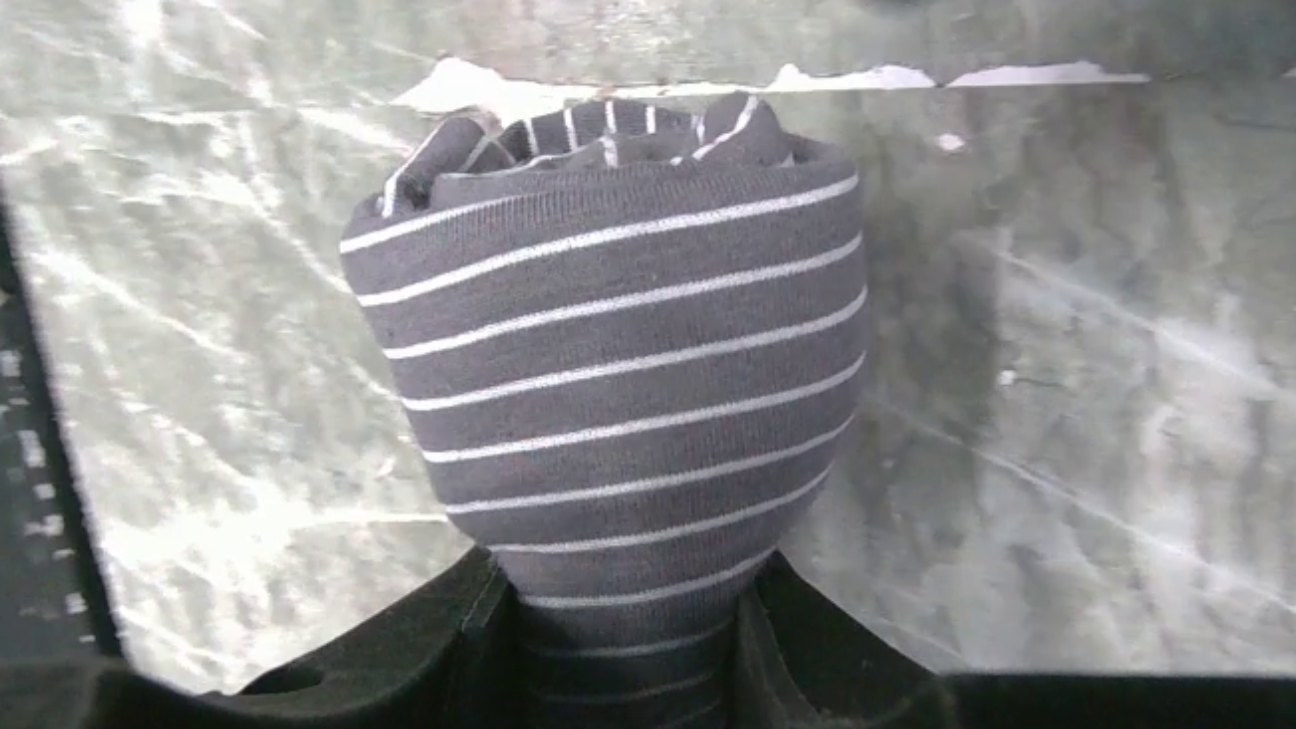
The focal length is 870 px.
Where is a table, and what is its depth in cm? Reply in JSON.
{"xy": [1163, 341], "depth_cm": 12.4}
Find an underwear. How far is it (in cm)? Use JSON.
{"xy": [626, 381], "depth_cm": 8.9}
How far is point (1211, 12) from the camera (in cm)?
11.0
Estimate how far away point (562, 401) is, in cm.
9.0
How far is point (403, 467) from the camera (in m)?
0.175
